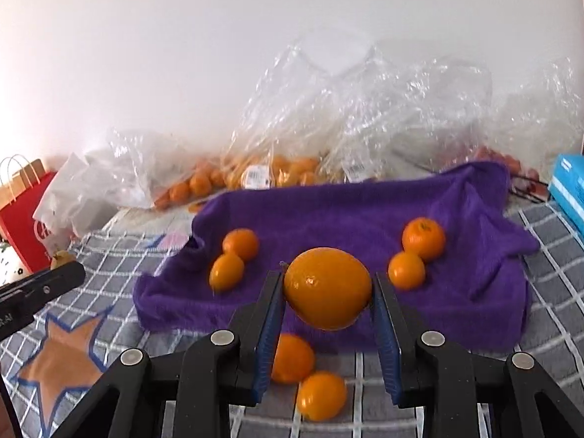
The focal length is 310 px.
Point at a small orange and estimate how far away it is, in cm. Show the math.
Location: (422, 236)
Opposite edges: (405, 227), (444, 249)
Apparent size = √((444 - 405)² + (249 - 227)²) = 45 px
True size ≈ 4.3 cm
Depth = focal length · true size / apparent size = 310 · 4.3 / 45 = 29.6 cm
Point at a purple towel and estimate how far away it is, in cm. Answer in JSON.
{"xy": [474, 294], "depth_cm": 23.2}
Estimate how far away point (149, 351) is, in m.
0.230
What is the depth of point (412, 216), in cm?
35.1
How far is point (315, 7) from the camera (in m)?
0.423
